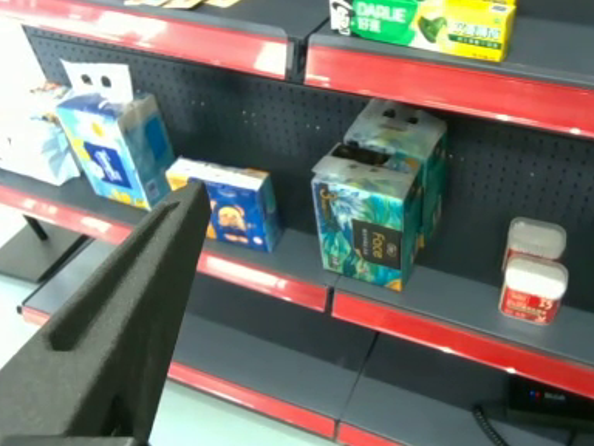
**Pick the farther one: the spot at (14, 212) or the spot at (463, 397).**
spot at (14, 212)

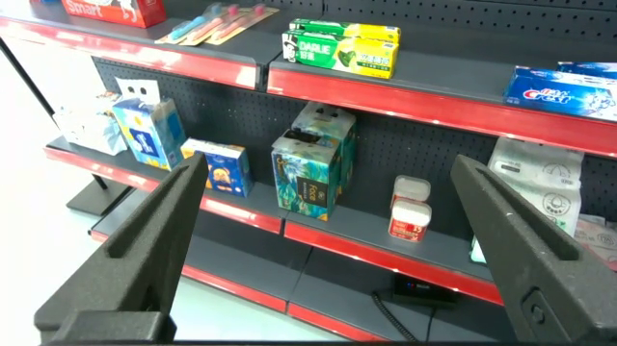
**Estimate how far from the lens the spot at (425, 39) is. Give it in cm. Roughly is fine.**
58

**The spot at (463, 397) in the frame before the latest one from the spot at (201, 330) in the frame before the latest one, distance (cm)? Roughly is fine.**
56

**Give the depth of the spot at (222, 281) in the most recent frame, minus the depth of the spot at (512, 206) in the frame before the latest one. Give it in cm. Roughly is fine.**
19

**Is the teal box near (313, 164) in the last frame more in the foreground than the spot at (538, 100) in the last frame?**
no

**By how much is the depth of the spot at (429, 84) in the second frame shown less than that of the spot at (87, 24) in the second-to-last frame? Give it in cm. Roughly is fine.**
17

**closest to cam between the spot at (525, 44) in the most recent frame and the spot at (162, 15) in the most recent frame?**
spot at (525, 44) in the most recent frame

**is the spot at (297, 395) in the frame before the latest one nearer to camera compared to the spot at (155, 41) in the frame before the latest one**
no

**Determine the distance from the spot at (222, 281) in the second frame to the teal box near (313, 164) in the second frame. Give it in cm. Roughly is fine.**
56

